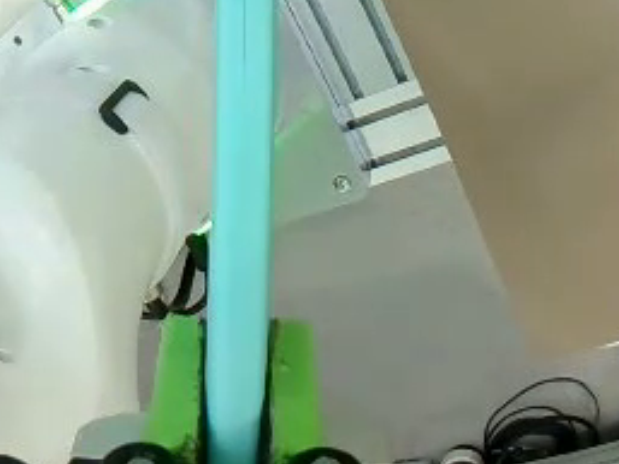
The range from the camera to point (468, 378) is 1494 mm.
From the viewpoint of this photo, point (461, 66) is 363 mm away.
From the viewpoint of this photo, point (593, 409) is 1630 mm away.
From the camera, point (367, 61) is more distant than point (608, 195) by 97 mm.
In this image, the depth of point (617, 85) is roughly 351 mm.
